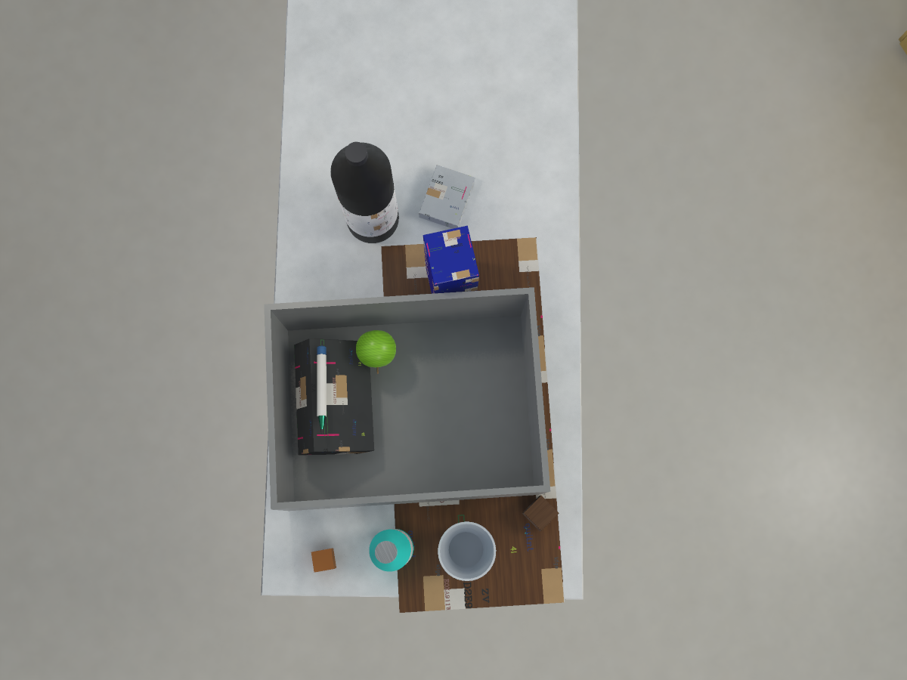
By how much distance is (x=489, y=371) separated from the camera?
5.492ft

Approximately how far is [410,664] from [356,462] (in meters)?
0.936

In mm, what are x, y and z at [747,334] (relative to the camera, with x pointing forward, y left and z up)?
(2536, -724, 14)

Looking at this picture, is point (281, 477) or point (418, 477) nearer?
point (281, 477)

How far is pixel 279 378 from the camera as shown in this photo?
1.562 metres

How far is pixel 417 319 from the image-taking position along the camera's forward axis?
5.447ft

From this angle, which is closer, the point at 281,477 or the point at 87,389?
the point at 281,477

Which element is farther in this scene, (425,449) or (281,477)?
(425,449)

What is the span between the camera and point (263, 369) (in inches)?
99.05

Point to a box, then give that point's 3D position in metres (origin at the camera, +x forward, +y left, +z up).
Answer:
(341, 400), at (1.589, 0.173, -0.093)

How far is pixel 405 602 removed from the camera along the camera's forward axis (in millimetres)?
1613

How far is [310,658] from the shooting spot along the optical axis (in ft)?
7.867

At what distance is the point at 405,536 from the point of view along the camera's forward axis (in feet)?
4.951

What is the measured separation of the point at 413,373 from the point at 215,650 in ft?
3.616

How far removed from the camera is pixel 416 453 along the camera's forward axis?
1.650 metres

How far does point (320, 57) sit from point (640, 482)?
50.33 inches

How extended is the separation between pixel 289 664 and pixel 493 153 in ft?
4.368

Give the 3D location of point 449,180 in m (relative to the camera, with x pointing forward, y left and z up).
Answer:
(1.708, 0.007, 0.265)
